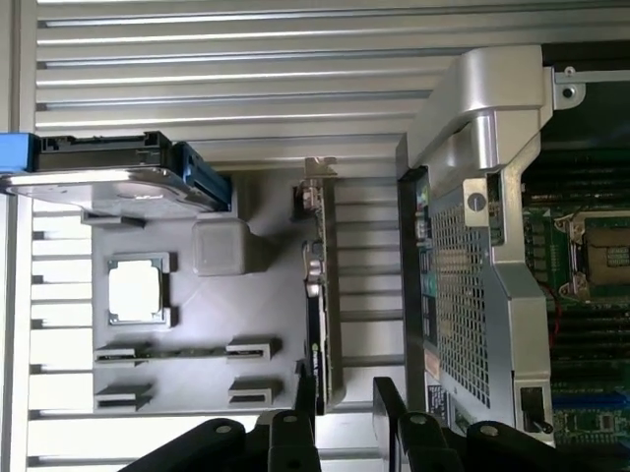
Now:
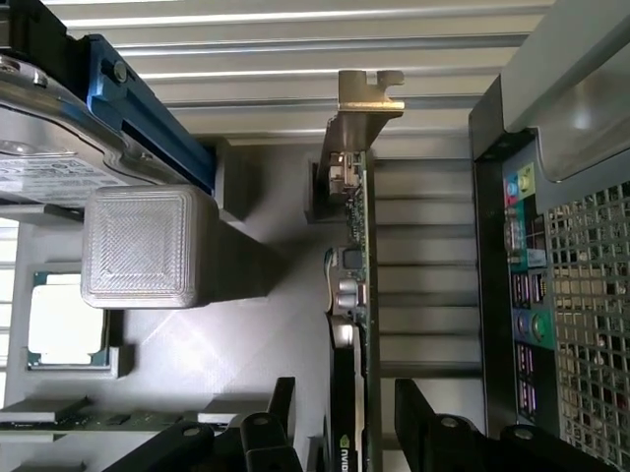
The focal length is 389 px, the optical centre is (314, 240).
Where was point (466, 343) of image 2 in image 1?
[393, 297]
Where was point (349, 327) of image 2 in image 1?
[316, 286]
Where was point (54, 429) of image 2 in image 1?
[135, 358]
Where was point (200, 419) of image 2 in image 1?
[227, 349]
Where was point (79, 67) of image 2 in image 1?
[178, 161]
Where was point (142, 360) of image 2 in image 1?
[183, 316]
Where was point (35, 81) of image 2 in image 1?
[164, 174]
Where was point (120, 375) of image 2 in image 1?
[171, 326]
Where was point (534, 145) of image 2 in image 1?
[427, 175]
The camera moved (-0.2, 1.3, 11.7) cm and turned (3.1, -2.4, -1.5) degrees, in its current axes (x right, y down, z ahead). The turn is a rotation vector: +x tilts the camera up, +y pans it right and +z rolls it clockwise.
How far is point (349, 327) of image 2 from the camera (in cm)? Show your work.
Same point in image 1: (316, 286)
Lens distortion: small
With the camera's turn undone = (316, 286) rotated by (-3.1, 2.4, 1.5) degrees = (331, 308)
Disparity in y = 308 − 327 = -19 px
Pixels from centre = 308 − 240 = 68 px
Depth = (focal length × move down − pixels from centre × move ahead) / disparity = (389 × 1.3 − 68 × 11.7) / (-19) = (505.7 − 795.6) / (-19) = -289.9 / (-19) = 15.3 cm
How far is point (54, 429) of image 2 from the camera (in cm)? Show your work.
Same point in image 1: (135, 358)
Lens distortion: small
With the camera's turn undone = (135, 358) rotated by (-3.1, 2.4, 1.5) degrees = (148, 374)
Disparity in x = 148 − 54 = 94 px
Pixels from centre = 148 − 314 = -166 px
Depth = (focal length × move right − pixels from centre × move ahead) / disparity = (389 × (-0.2) − (-166) × 11.7) / 94 = (-77.8 − (-1942.2)) / 94 = 1864.4 / 94 = 19.8 cm
